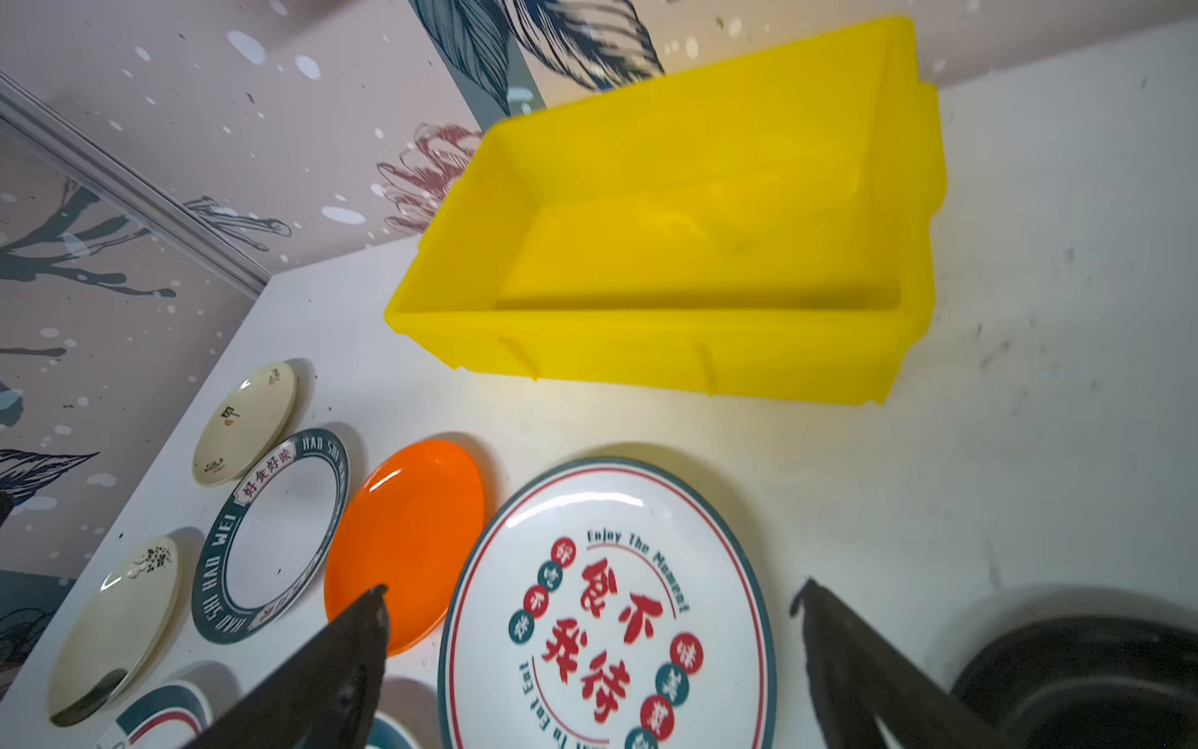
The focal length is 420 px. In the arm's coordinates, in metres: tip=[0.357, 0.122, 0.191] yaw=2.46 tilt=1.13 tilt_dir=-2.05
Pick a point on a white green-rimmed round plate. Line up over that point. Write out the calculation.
White green-rimmed round plate: at (609, 643)
Going straight down, the gripper lands at: (725, 660)
Error right in the picture ≈ -0.067 m
Error up in the picture ≈ 0.008 m
Picture right, in the arm's axes = (cos(yaw), sin(yaw)) = (cos(2.46), sin(2.46)) = (-0.777, 0.630)
Picture up, in the arm's axes = (-sin(yaw), cos(yaw)) = (-0.630, -0.777)
Move = error right · picture right + error up · picture up = -0.067 · (-0.777, 0.630) + 0.008 · (-0.630, -0.777) = (0.047, -0.048) m
Goal = tip + move = (0.357, 0.122) + (0.047, -0.048) = (0.404, 0.074) m
Distance to move = √(0.047² + (-0.048)²) = 0.067 m
Lined up before moving (within 0.02 m)? 0.067 ≥ 0.02, so no
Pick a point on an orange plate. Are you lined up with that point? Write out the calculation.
Orange plate: at (409, 528)
Going straight down, the gripper lands at: (725, 660)
Error right in the picture ≈ -0.239 m
Error up in the picture ≈ 0.088 m
Picture right, in the arm's axes = (cos(yaw), sin(yaw)) = (cos(2.46), sin(2.46)) = (-0.777, 0.630)
Picture up, in the arm's axes = (-sin(yaw), cos(yaw)) = (-0.630, -0.777)
Move = error right · picture right + error up · picture up = -0.239 · (-0.777, 0.630) + 0.088 · (-0.630, -0.777) = (0.130, -0.219) m
Goal = tip + move = (0.357, 0.122) + (0.130, -0.219) = (0.487, -0.097) m
Distance to move = √(0.130² + (-0.219)²) = 0.255 m
Lined up (within 0.02 m)? 0.255 ≥ 0.02, so no
